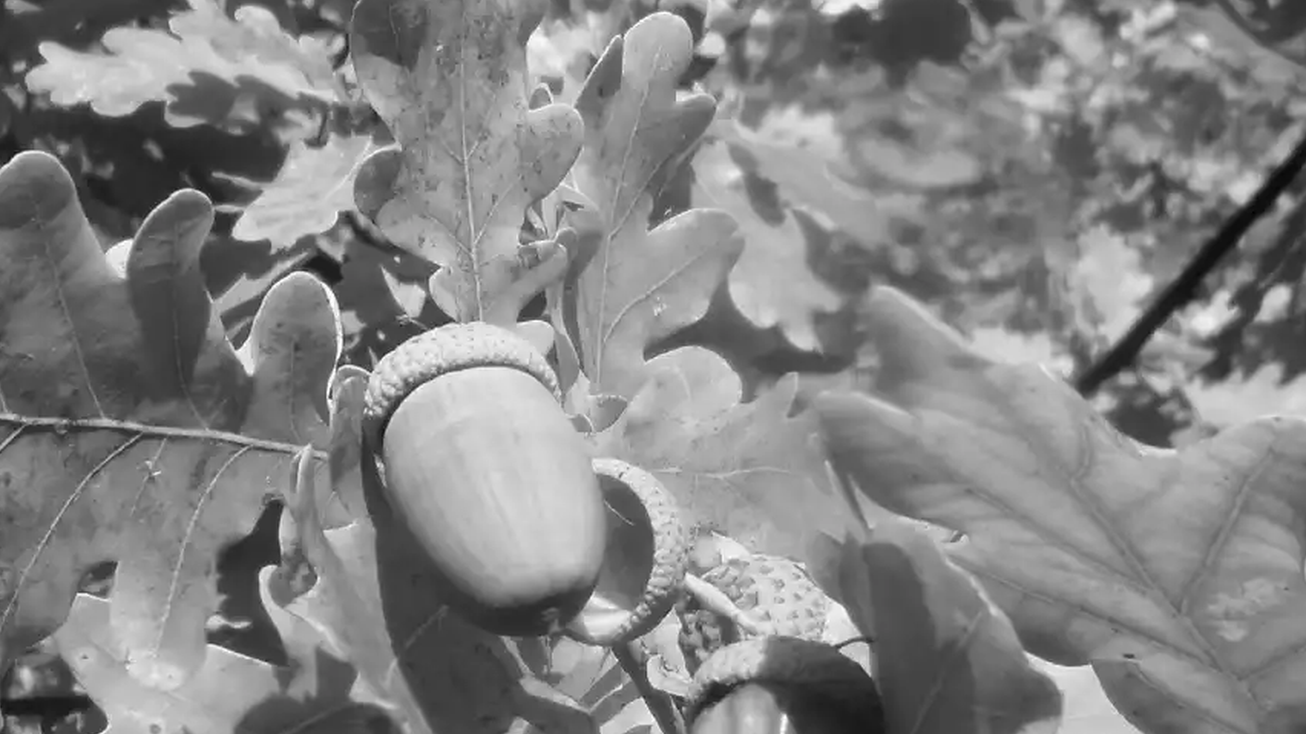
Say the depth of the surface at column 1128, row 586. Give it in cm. 20.3cm.
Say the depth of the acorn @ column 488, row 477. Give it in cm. 21.3cm.
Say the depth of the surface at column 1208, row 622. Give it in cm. 20.4cm.
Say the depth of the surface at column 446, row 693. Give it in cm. 22.4cm.
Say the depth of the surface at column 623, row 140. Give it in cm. 25.4cm.
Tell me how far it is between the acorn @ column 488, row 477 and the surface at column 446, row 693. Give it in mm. 24mm.
